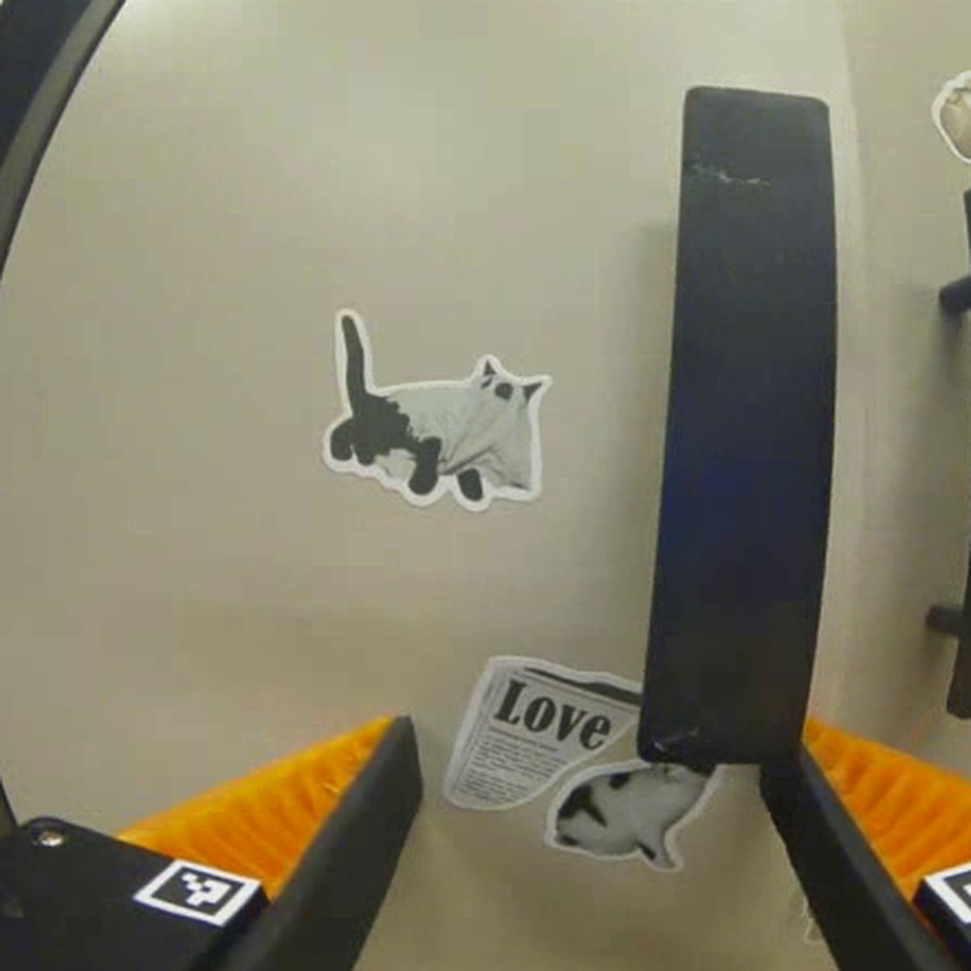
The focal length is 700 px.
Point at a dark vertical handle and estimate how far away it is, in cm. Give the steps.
Pixel: (756, 247)
Edges: (668, 424), (830, 436)
Size in the image = sqrt((830 - 668)^2 + (436 - 424)^2) = 162 px
Actual size: about 3.1 cm
Depth = focal length * actual size / size in the image = 700 * 3.1 / 162 = 13.4 cm
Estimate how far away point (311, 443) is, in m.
0.157
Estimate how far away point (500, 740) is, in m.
0.143
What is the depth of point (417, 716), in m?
0.143
